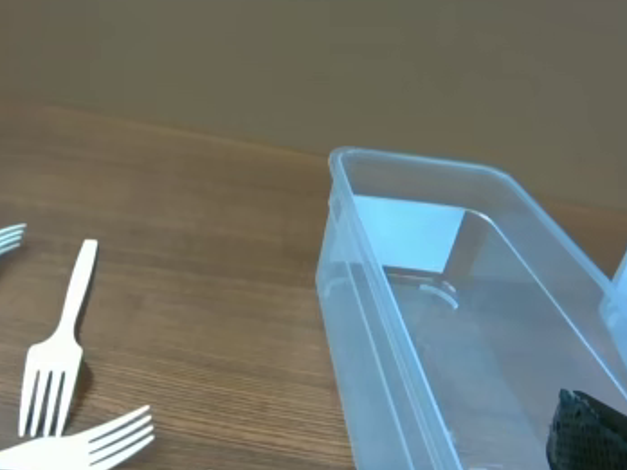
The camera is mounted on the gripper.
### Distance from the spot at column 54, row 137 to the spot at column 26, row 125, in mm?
~38 mm.

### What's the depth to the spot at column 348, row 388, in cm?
~32.6 cm.

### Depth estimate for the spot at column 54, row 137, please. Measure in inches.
~21.2 in.

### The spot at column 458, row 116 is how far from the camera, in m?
~0.606 m.

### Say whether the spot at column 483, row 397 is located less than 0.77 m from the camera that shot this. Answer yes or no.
Yes.

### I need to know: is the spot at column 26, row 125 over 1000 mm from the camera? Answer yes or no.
No.

